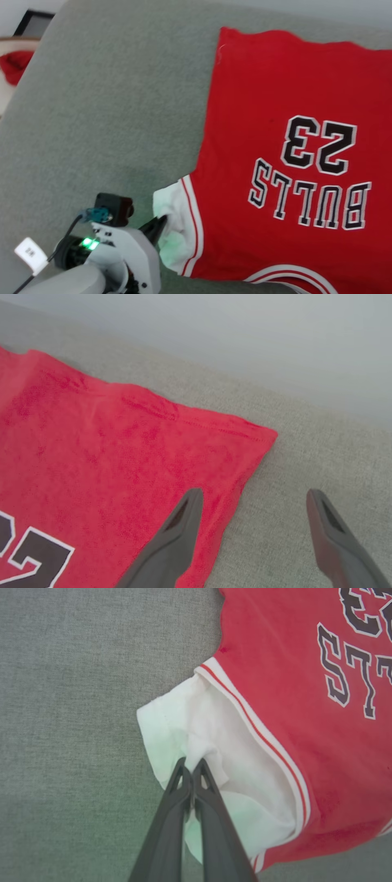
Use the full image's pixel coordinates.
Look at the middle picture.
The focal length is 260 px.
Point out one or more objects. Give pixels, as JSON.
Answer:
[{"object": "pale wall", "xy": [310, 327]}]

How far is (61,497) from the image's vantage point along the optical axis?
238 mm

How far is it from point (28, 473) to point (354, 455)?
0.29m

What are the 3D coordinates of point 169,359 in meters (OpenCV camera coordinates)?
(-0.029, -0.092, 0.317)

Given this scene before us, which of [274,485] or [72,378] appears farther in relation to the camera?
[72,378]

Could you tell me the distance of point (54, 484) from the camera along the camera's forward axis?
0.24m

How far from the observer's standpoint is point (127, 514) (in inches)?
8.78

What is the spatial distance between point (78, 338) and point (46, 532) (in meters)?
0.23

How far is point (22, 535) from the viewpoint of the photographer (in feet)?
0.75

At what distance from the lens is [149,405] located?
27.5cm

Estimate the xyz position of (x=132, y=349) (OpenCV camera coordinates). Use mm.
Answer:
(-72, -106, 331)

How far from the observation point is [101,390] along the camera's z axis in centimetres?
29.3

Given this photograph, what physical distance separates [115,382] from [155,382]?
1.60 inches

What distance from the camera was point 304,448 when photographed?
233 mm

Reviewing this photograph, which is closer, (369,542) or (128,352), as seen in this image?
(369,542)

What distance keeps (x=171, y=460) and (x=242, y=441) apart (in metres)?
0.07

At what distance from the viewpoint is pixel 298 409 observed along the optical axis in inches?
10.21

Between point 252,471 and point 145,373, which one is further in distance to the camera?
point 145,373
